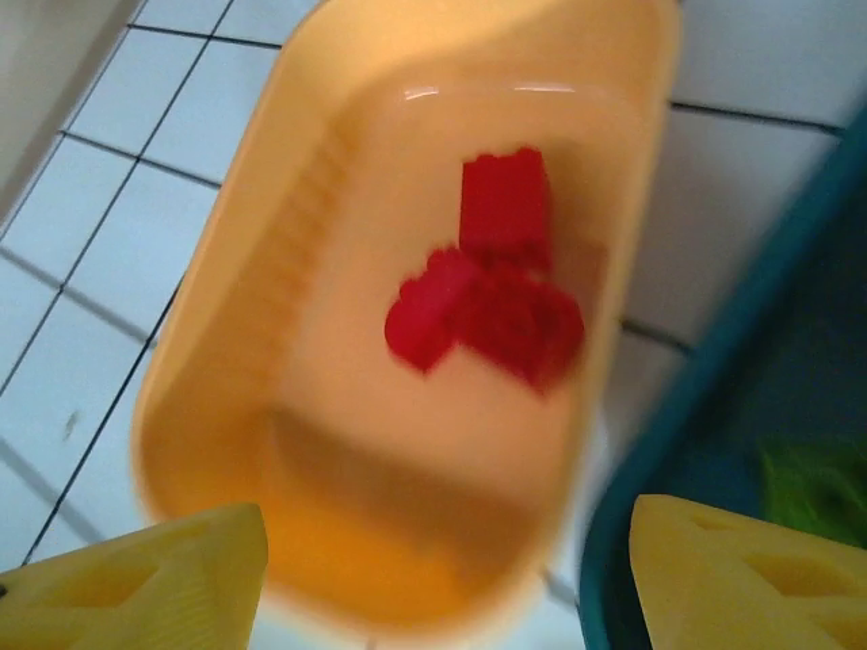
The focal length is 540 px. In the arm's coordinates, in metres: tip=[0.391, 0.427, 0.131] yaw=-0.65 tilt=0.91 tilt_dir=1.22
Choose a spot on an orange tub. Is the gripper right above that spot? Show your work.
Orange tub: pixel (411, 490)
Where the gripper would land: (558, 536)
Offset right in the picture: about -0.057 m
Offset up in the picture: about 0.019 m
Picture right, in the arm's axes = (cos(yaw), sin(yaw)) = (cos(-0.65), sin(-0.65)) = (0.796, -0.605)
Picture up, in the arm's axes = (-sin(yaw), cos(yaw)) = (0.605, 0.796)
Move = offset right * picture right + offset up * picture up = -0.057 * (0.796, -0.605) + 0.019 * (0.605, 0.796) = (-0.034, 0.050) m
New position = tip + move = (0.391, 0.427) + (-0.034, 0.050) = (0.357, 0.477) m
Length of the move = sqrt((-0.034)^2 + 0.050^2) = 0.060 m
Lined up (within 0.02 m)? 0.060 >= 0.02, so no
